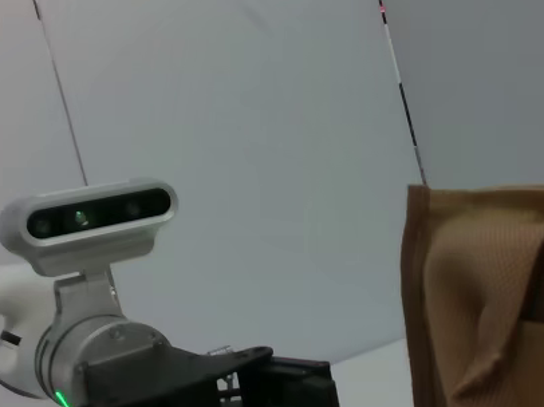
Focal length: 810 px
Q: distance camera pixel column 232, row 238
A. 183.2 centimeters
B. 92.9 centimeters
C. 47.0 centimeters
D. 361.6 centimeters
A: B
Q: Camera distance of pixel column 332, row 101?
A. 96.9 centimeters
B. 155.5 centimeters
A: A
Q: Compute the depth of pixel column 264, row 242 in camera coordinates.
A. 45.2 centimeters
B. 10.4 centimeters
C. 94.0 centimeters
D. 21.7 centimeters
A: C
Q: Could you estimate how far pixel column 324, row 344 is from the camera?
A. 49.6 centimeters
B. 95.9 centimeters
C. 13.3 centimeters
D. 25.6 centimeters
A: B
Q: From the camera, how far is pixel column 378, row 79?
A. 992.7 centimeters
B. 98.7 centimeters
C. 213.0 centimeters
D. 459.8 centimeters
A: B
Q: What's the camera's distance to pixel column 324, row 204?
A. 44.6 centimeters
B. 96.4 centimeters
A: B
